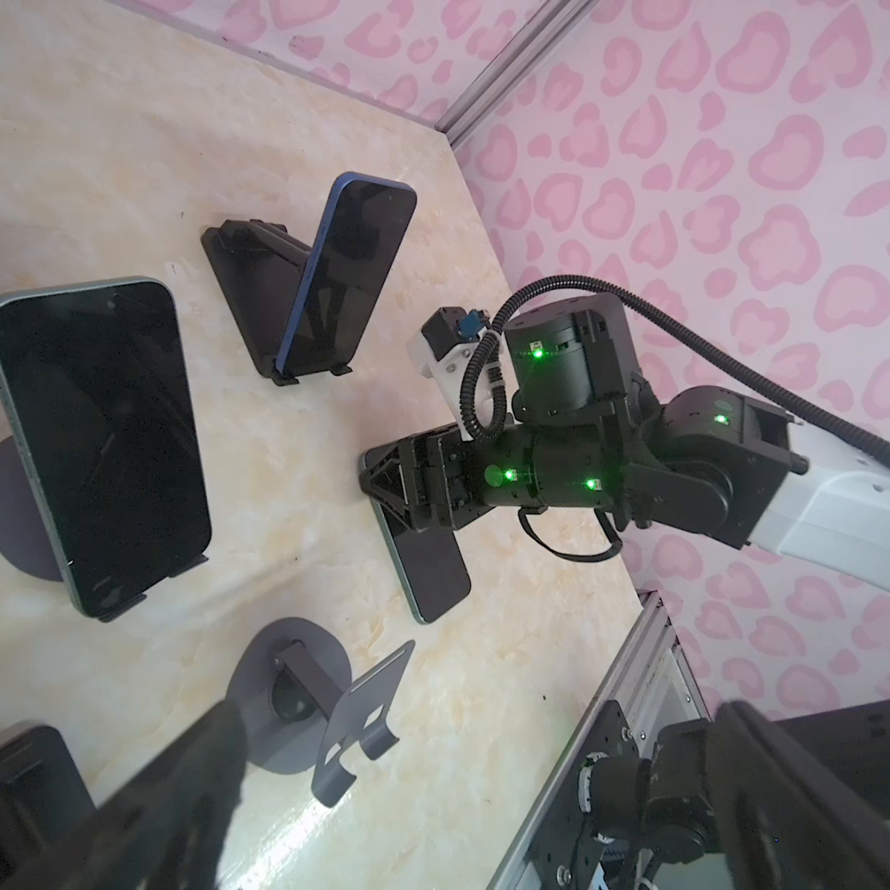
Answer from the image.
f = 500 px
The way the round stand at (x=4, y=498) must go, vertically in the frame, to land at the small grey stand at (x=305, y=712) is down.
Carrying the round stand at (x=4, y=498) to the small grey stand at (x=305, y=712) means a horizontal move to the right in the frame.
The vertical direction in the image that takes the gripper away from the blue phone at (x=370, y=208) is down.
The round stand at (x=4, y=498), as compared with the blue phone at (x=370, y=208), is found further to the left in the image.
